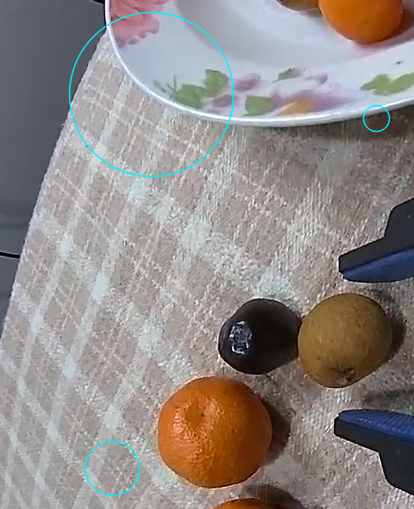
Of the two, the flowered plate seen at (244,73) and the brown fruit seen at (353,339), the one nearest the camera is the brown fruit.
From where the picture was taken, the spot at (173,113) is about one hundred seventy-four millimetres away.
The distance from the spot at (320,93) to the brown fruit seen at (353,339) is sixty-two millimetres.
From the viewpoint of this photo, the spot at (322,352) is one hundred seven millimetres away.
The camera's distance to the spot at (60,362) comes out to two hundred fourteen millimetres.
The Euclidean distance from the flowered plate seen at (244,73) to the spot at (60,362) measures one hundred sixty-three millimetres.
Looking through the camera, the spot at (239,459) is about one hundred twenty-one millimetres away.
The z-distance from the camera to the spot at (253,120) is one hundred nine millimetres.
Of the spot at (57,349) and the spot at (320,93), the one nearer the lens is the spot at (320,93).
